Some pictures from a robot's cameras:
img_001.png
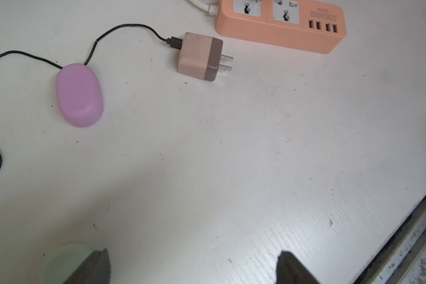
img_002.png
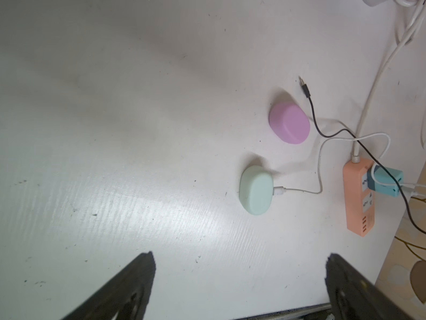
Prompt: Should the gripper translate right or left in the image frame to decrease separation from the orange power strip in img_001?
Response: right

